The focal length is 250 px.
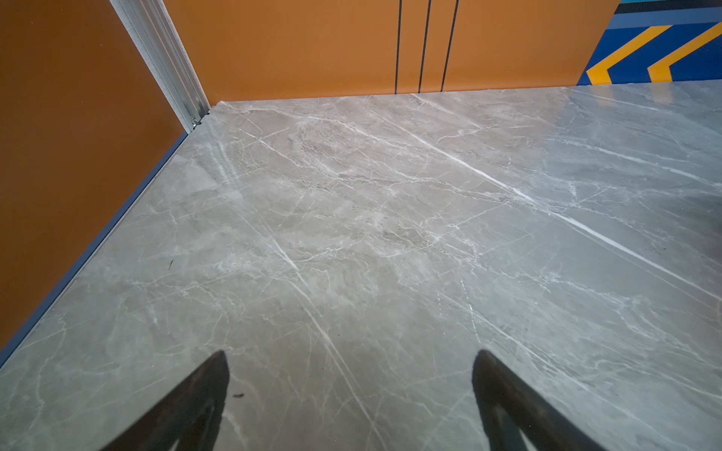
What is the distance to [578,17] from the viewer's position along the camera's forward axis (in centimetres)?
33.3

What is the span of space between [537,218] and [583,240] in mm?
34

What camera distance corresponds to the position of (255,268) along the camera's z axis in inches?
8.00

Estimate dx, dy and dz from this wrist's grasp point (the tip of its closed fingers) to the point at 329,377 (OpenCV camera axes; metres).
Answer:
(-0.014, 0.036, 0.057)

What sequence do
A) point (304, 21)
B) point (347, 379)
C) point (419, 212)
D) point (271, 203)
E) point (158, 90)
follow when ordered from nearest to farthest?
point (347, 379), point (419, 212), point (271, 203), point (304, 21), point (158, 90)

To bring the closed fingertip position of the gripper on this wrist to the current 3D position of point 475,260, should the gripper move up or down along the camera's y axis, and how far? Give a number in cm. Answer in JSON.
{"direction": "up", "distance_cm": 2.3}

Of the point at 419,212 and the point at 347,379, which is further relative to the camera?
the point at 419,212

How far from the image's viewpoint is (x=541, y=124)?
0.992 ft

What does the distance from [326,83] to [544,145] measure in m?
0.31

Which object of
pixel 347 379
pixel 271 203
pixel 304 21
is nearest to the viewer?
pixel 347 379

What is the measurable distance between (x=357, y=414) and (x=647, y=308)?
7.68 inches

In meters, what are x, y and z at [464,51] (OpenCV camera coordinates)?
(0.160, -0.231, 0.366)

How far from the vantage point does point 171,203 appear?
0.853 ft

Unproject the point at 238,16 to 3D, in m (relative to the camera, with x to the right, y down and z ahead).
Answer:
(-0.161, -0.268, 0.352)

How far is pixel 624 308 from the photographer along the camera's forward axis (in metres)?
0.16

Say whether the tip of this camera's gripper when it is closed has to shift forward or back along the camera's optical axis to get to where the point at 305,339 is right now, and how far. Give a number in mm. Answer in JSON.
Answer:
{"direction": "forward", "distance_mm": 72}

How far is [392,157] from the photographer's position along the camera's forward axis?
28.3cm

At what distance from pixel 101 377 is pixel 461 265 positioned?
0.25 meters

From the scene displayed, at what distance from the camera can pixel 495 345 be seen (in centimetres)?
15.6

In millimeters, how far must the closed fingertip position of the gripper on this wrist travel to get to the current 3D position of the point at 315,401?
71

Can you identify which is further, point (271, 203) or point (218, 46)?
point (218, 46)

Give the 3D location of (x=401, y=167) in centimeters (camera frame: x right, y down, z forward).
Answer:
(5.1, -5.5, 27.1)

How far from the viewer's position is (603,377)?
5.59 inches

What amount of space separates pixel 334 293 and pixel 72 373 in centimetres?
17.4

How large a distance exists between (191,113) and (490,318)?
498 millimetres

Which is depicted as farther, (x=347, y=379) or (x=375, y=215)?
(x=375, y=215)

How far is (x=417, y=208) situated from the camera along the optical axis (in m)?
0.23
